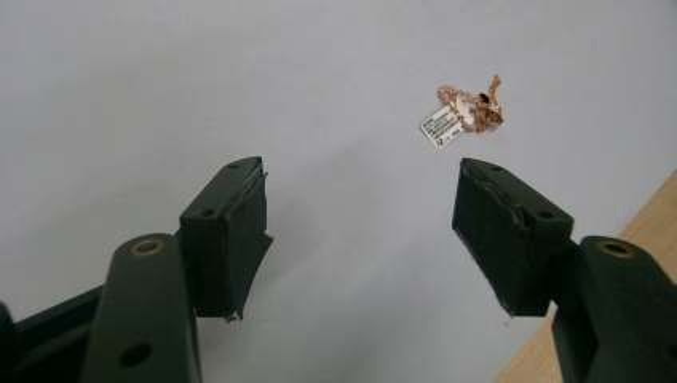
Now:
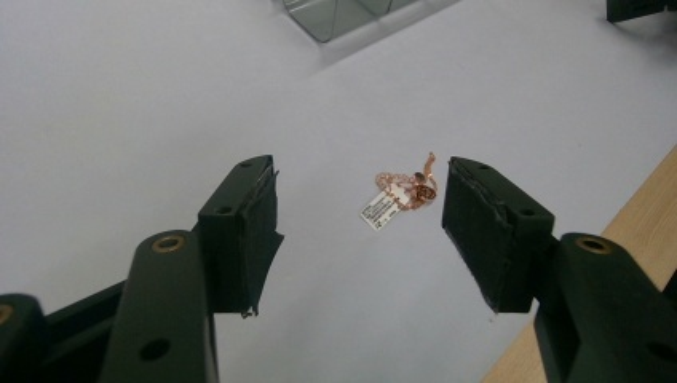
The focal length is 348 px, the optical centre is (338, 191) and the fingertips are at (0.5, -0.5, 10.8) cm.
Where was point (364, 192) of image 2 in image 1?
[425, 105]
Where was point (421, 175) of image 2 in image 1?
[485, 97]
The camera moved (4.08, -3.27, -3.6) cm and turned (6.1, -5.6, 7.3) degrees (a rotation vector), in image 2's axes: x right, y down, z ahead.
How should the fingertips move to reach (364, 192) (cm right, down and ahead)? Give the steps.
Same point in image 1: (425, 105)
Lens distortion: small
Without the rotation = (425, 105) rotated by (-6.1, 5.6, -7.3) degrees = (450, 129)
Parallax in x = 450 − 364 = 86 px
Pixels from centre = 450 − 338 = 112 px
Depth = (focal length × move right − pixels from centre × move ahead) / parallax = (348 × 4.08 − 112 × (-3.6)) / 86 = (1419.84 − (-403.2)) / 86 = 1823.04 / 86 = 21.2 cm
Right of the camera = (x − centre x) × depth / focal length = (364 − 338) × 21.2 / 348 = 1.6 cm
Down from the camera = (y − centre y) × depth / focal length = (192 − 191) × 21.2 / 348 = 0.1 cm
From the fingertips = (right, down, depth) − fingertips = (1.6, 0.1, 21.2) − (0.5, -0.5, 10.8) = (1.1, 0.6, 10.4) cm
Would closing now pinch that exact spot? no
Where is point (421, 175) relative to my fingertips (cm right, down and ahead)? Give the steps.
Same point in image 1: (485, 97)
Lens distortion: small
Without the rotation = (485, 97) rotated by (-6.1, 5.6, -7.3) degrees = (511, 112)
Parallax in x = 511 − 421 = 90 px
Pixels from centre = 511 − 338 = 173 px
Depth = (focal length × move right − pixels from centre × move ahead) / parallax = (348 × 4.08 − 173 × (-3.6)) / 90 = (1419.84 − (-622.8)) / 90 = 2042.64 / 90 = 22.7 cm
Right of the camera = (x − centre x) × depth / focal length = (421 − 338) × 22.7 / 348 = 5.4 cm
Down from the camera = (y − centre y) × depth / focal length = (175 − 191) × 22.7 / 348 = -1.0 cm
From the fingertips = (right, down, depth) − fingertips = (5.4, -1.0, 22.7) − (0.5, -0.5, 10.8) = (4.9, -0.5, 11.9) cm
Would closing now pinch that exact spot? no
